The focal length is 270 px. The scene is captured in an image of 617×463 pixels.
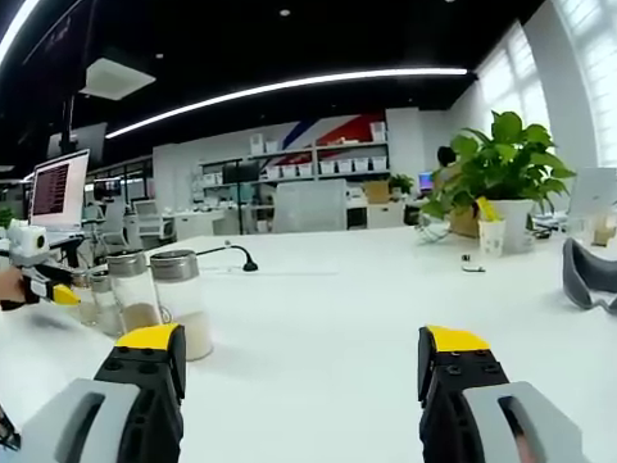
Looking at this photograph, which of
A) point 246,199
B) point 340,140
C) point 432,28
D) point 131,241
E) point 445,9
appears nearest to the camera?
point 445,9

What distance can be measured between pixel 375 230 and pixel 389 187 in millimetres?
2062

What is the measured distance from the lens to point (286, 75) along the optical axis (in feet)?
11.137

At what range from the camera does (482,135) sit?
1.919 ft

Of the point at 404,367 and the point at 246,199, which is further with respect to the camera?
the point at 246,199

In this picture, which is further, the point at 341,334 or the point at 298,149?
the point at 298,149

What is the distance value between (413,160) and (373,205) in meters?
2.531

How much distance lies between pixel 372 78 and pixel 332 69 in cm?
87.9

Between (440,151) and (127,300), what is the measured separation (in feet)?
9.318

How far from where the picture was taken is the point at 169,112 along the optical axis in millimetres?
3731

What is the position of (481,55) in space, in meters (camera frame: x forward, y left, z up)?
(2.642, -2.490, 2.410)

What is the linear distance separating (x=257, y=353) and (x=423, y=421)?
0.831 ft

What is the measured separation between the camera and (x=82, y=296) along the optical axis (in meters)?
0.301

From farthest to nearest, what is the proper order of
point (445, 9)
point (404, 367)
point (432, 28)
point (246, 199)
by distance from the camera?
point (246, 199) > point (432, 28) > point (445, 9) > point (404, 367)

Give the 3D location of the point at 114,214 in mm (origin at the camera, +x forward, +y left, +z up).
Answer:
(2585, 2262, 144)

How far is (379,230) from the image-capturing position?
114.6cm

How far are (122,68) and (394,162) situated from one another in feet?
15.446

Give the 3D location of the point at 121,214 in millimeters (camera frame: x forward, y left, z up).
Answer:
(2607, 2172, 147)

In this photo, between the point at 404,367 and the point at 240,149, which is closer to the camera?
the point at 404,367

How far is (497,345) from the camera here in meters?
0.228

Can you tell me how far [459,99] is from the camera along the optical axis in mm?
3954

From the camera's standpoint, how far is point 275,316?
0.392 meters

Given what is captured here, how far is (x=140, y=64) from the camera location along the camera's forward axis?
2241 mm
